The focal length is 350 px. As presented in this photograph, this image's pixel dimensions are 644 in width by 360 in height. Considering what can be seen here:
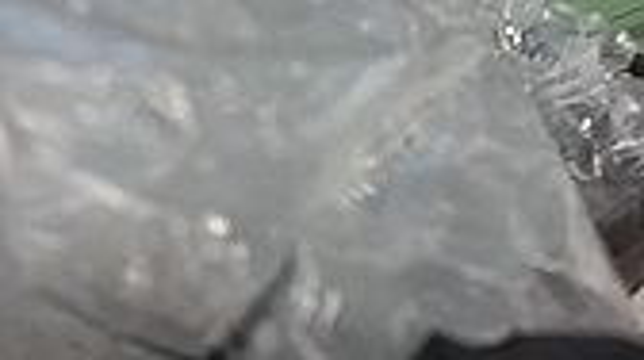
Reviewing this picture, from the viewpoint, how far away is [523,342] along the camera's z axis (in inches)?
2.35

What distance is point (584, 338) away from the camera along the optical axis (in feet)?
0.20

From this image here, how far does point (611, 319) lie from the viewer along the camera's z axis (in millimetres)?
135

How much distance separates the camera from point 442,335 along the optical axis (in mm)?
69

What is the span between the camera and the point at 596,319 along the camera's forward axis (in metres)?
0.14

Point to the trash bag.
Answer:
(231, 174)

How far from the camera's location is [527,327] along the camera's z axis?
0.413 feet
